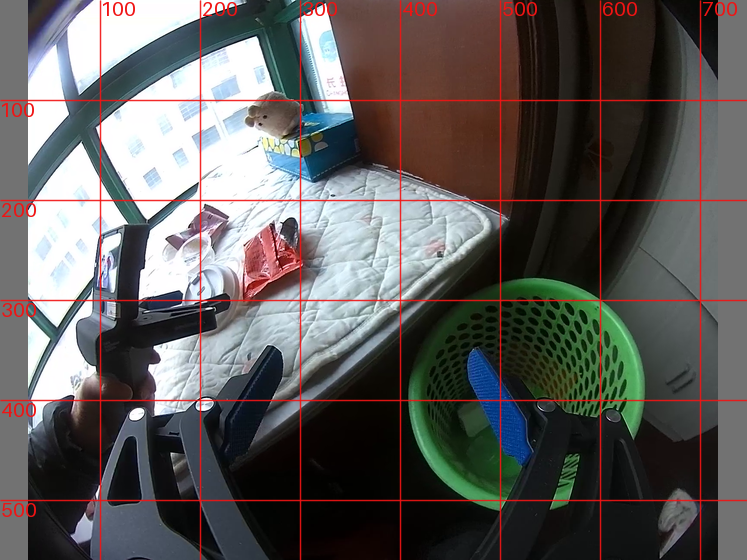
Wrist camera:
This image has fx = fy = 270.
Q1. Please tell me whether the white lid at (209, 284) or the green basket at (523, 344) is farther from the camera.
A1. The green basket.

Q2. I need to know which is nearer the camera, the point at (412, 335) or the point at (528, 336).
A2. The point at (412, 335).

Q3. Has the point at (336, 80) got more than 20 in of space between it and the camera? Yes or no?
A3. Yes.

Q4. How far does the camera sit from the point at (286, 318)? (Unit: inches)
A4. 10.4 in.

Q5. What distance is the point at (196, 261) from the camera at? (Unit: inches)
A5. 11.9 in.

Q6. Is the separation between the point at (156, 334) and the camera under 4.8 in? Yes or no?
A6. No.

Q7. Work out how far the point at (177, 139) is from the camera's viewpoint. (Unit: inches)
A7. 21.5 in.

